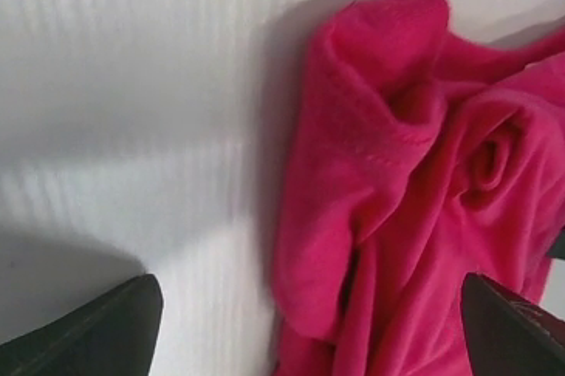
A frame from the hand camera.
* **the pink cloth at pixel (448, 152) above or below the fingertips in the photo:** above
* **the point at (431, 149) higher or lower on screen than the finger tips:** higher
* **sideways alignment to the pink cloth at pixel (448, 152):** 4 centimetres right
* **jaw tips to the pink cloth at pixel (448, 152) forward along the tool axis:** 3 centimetres
